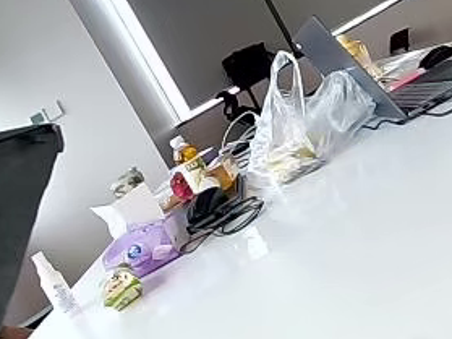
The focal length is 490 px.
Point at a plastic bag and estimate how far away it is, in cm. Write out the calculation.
Location: (300, 132)
Opposite edges: (259, 116), (347, 139)
Span in pixels = √((347 − 259)² + (139 − 116)²) = 91 px
True span ≈ 17.3 cm
Depth = focal length × true span ÷ span in pixels = 490 × 17.3 ÷ 91 = 93.2 cm
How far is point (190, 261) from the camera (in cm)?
75.9
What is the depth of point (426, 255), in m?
0.399
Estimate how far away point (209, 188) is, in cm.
97.8
